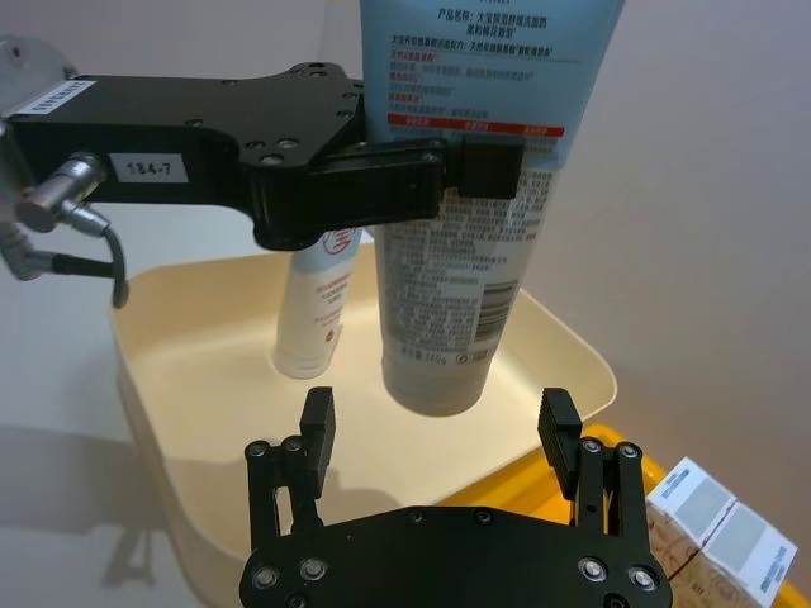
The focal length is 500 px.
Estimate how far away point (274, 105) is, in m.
0.144
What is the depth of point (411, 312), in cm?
17.9
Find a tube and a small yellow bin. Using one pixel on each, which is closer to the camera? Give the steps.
Tube: pixel (308, 329), depth ≈ 38.7 cm
Small yellow bin: pixel (525, 487), depth ≈ 30.8 cm
Comparison: 30.8 < 38.7
Answer: small yellow bin
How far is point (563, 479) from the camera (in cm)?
14.8
